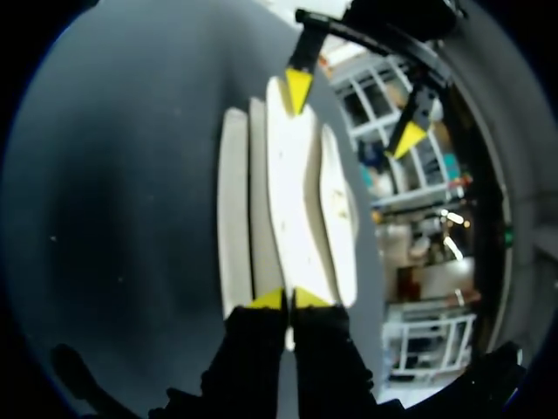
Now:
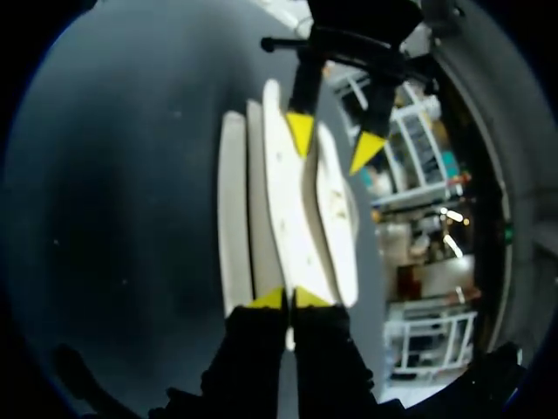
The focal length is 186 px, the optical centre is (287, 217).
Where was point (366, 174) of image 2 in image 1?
[367, 174]
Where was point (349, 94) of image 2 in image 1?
[351, 95]
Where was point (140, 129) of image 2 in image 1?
[141, 127]
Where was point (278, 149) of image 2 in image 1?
[280, 147]
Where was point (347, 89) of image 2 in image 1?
[349, 90]
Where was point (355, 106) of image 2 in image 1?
[357, 107]
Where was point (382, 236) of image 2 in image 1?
[382, 238]
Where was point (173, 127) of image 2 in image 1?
[174, 125]
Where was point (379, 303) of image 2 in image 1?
[378, 304]
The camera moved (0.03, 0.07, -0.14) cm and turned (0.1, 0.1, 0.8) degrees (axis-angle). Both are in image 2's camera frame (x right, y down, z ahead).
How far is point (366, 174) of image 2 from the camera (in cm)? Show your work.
In image 1: (367, 174)
Lens distortion: too large to triangulate
Depth ~ 228.5 cm
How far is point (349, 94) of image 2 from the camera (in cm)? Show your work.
In image 1: (351, 95)
Lens distortion: too large to triangulate
Depth ~ 299.1 cm
